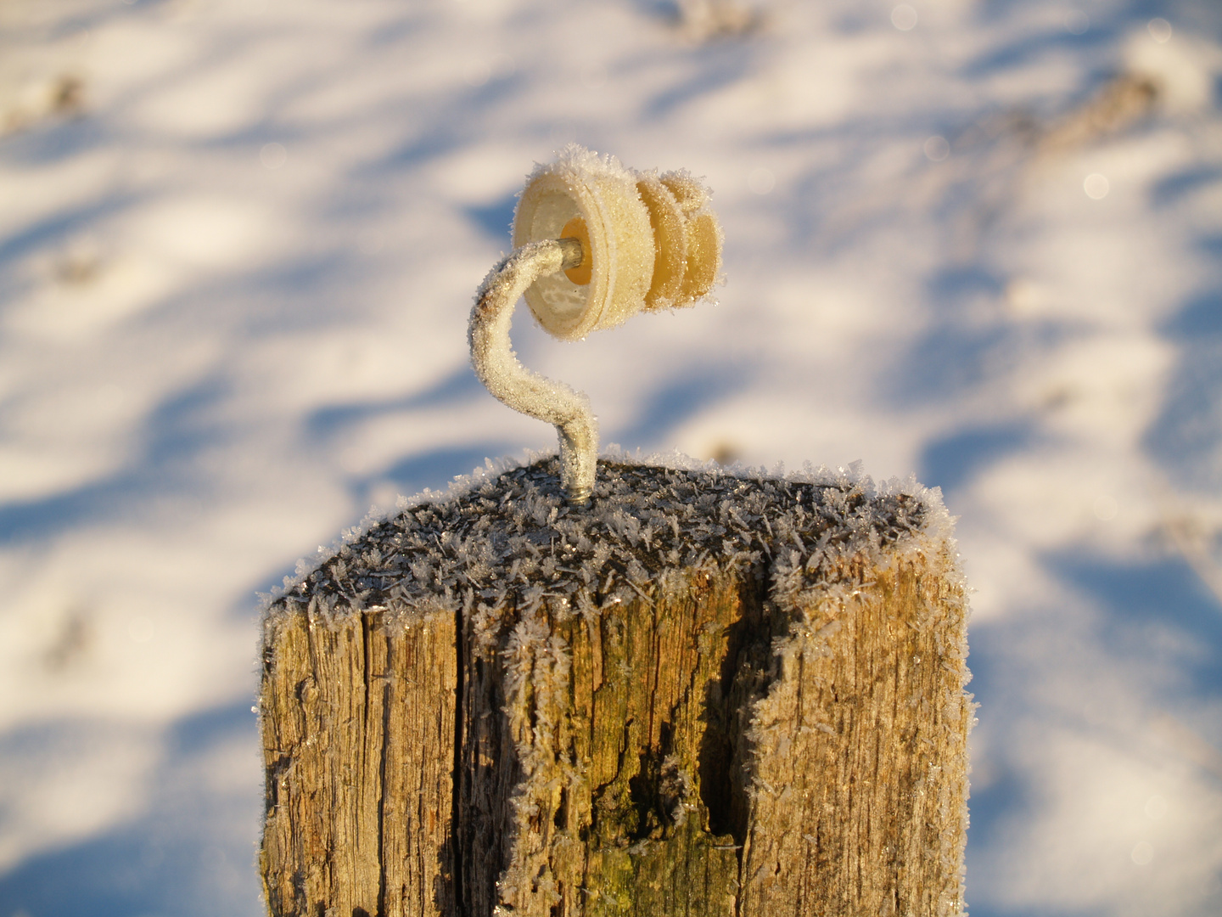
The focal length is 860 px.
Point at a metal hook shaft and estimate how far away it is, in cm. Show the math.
Location: (518, 375)
Endpoints: (506, 255), (577, 503)
Apparent size = sqrt((577 - 506)**2 + (503 - 255)**2) = 258 px
Physical size ~ 5.0 cm
Distance = focal length * physical size / apparent size = 860 * 5.0 / 258 = 16.7 cm
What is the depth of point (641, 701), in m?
0.152
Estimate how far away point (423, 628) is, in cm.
14.9
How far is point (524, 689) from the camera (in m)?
0.146
